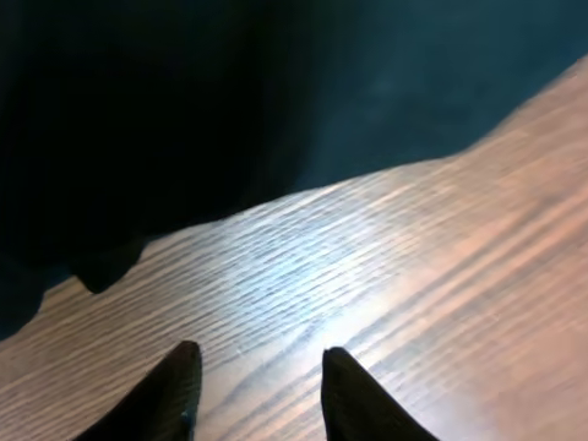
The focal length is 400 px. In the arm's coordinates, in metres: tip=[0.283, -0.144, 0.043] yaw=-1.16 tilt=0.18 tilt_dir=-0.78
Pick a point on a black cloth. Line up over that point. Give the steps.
Black cloth: at (90, 123)
Going straight down, the gripper lands at: (238, 260)
Gap right in the image ≈ -0.043 m
Gap up in the image ≈ 0.049 m
Image right, in the arm's axes = (cos(yaw), sin(yaw)) = (cos(-1.16), sin(-1.16)) = (0.399, -0.917)
Image up, in the arm's axes = (-sin(yaw), cos(yaw)) = (0.917, 0.399)
Move = gap right × image right + gap up × image up = -0.043 × (0.399, -0.917) + 0.049 × (0.917, 0.399) = (0.028, 0.059) m
New position = tip + move = (0.283, -0.144) + (0.028, 0.059) = (0.311, -0.085) m
Distance to move = √(0.028² + 0.059²) = 0.065 m
Lined up before the move (within 0.02 m)? 0.065 ≥ 0.02, so no
